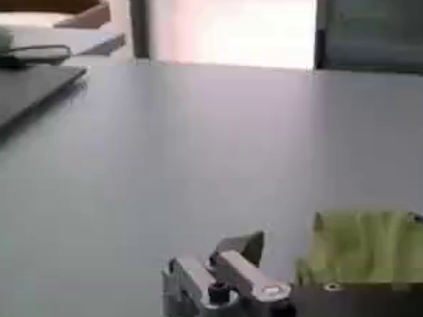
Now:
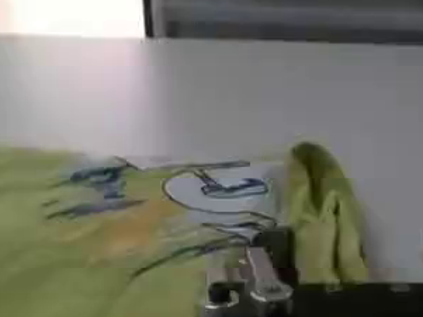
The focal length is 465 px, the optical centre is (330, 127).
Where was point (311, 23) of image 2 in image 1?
out of view
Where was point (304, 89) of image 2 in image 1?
out of view
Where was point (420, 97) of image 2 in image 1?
out of view
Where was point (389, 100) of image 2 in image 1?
out of view
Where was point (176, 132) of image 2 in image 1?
out of view
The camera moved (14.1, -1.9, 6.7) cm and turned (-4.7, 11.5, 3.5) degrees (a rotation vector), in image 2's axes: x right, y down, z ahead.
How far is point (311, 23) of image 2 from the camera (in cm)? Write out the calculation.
In image 1: out of view, so can't triangulate
Depth ≈ 116.8 cm
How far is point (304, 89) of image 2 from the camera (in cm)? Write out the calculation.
In image 1: out of view, so can't triangulate
Depth ≈ 48.3 cm
